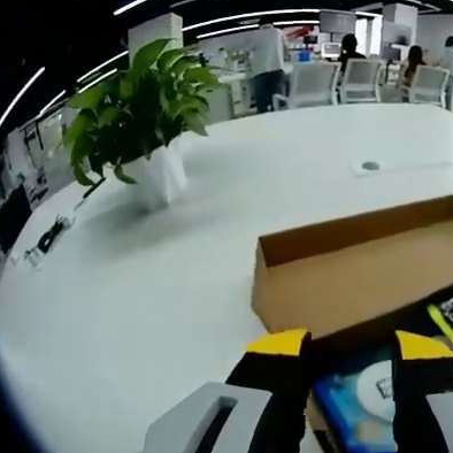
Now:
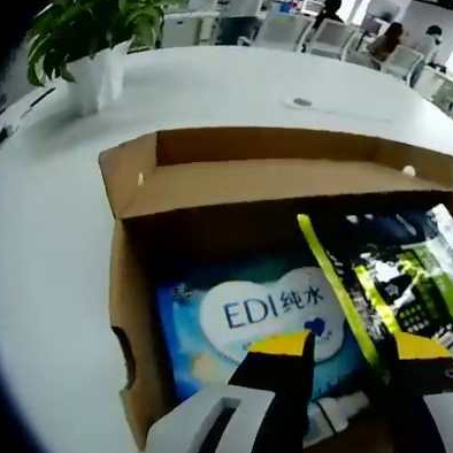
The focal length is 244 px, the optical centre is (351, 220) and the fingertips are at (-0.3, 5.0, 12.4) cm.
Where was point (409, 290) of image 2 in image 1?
out of view
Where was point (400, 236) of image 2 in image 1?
out of view
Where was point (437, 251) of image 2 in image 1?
out of view
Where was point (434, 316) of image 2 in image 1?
out of view
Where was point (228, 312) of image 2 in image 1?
[380, 387]
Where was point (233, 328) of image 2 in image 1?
[386, 398]
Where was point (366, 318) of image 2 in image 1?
out of view
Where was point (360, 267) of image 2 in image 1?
out of view
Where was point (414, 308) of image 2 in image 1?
out of view
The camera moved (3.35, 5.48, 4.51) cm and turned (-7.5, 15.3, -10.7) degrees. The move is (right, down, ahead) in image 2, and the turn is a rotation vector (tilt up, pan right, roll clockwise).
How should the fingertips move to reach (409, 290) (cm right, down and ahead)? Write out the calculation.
Match in image 1: out of view, so can't triangulate
Depth by eye ≈ 15.1 cm
Right of the camera ≈ 3.8 cm
Down from the camera ≈ 4.6 cm
From the fingertips = (right, down, depth) − fingertips = (3.8, 4.6, 15.1) − (-0.3, 5.0, 12.4) = (4.1, -0.4, 2.7) cm
If I closed now, would that point be between the fingertips? no
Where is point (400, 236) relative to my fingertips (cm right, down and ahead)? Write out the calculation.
Match in image 1: out of view, so can't triangulate
Depth by eye ≈ 18.4 cm
Right of the camera = (x − centre x) × depth / focal length = (400 − 351) × 18.4 / 244 = 3.7 cm
Down from the camera = (y − centre y) × depth / focal length = (236 − 220) × 18.4 / 244 = 1.2 cm
From the fingertips = (right, down, depth) − fingertips = (3.7, 1.2, 18.4) − (-0.3, 5.0, 12.4) = (4.0, -3.8, 6.0) cm
If I closed now, would that point be between the fingertips? no
